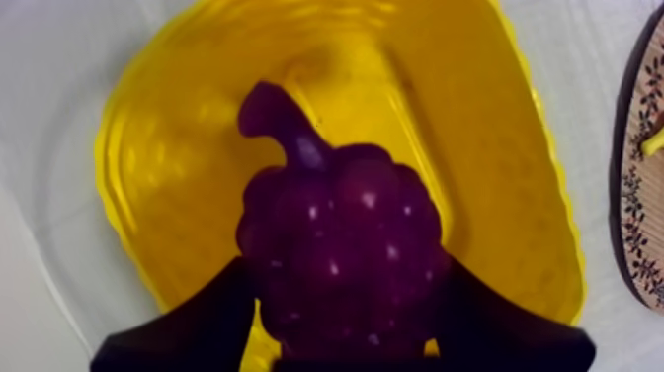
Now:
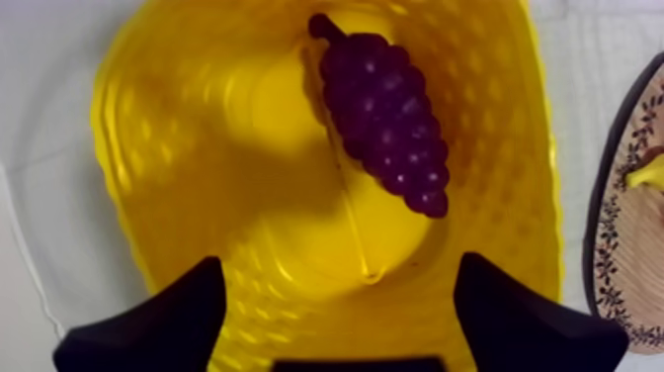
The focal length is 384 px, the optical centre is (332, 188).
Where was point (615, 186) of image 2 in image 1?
[631, 157]
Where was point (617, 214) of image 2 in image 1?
[638, 185]
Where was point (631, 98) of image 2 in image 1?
[633, 66]
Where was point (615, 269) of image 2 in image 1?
[645, 241]
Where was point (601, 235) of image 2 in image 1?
[625, 210]
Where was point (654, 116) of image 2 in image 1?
[660, 78]
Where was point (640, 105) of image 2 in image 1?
[643, 70]
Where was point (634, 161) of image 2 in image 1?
[647, 128]
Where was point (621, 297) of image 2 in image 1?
[655, 267]
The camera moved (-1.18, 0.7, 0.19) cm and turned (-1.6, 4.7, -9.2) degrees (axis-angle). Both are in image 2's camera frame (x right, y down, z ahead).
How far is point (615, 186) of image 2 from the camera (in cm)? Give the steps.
In image 1: (631, 157)
Lens distortion: too large to triangulate
Depth by eye ≈ 23.7 cm
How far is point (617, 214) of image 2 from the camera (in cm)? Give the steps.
In image 1: (638, 185)
Lens distortion: too large to triangulate
Depth by eye ≈ 24.3 cm
